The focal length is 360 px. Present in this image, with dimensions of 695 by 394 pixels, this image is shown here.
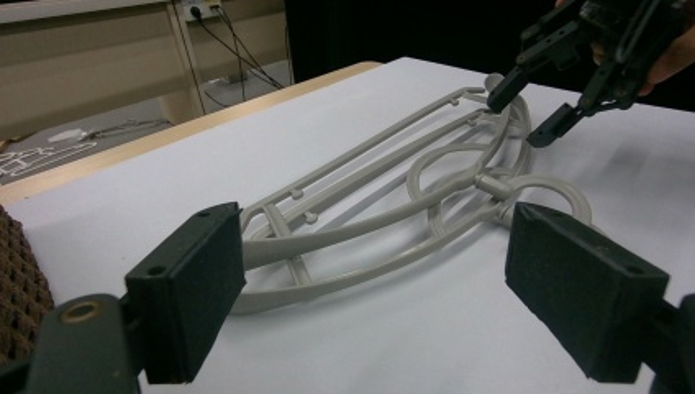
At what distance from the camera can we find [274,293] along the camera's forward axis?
8.64 inches

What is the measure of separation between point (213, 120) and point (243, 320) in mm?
371

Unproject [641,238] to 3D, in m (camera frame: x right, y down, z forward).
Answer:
(0.221, 0.031, 0.265)

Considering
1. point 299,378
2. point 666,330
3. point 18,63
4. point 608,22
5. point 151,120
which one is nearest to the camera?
point 666,330

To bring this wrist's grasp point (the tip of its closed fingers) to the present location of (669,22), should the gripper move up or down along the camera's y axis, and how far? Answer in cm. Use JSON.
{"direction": "up", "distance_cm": 12.6}

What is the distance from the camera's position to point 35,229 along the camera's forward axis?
0.994ft

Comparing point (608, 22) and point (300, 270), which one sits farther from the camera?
point (608, 22)

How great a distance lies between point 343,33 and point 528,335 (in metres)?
1.365

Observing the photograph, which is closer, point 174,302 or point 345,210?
point 174,302

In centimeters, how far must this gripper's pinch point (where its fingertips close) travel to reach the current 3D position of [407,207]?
14.7

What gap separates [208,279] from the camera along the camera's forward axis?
7.8 cm

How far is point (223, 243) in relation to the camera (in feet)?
0.280

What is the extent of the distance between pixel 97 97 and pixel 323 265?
1.533 meters

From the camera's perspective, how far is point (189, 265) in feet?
0.230

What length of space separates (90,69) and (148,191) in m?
1.329

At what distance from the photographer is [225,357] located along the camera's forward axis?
203 mm

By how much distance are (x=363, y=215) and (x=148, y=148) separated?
1.033 feet

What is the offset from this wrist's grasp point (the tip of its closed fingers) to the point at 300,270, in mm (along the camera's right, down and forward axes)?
(-41, 41, 124)

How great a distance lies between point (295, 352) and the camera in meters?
0.204

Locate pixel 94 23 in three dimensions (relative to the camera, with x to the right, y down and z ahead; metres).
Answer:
(-0.908, -0.621, 1.263)

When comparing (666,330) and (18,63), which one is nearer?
(666,330)

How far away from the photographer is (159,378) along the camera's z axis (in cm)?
7.0

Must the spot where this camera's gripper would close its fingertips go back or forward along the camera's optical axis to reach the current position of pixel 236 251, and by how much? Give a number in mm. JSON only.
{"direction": "back", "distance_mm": 21}

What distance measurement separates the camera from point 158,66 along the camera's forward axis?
1.455 metres

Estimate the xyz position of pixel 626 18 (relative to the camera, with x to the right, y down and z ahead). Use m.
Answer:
(0.203, -0.130, 0.257)

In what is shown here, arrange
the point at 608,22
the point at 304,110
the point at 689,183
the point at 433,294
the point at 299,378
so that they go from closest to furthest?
1. the point at 299,378
2. the point at 433,294
3. the point at 608,22
4. the point at 689,183
5. the point at 304,110

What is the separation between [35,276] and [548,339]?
331 mm
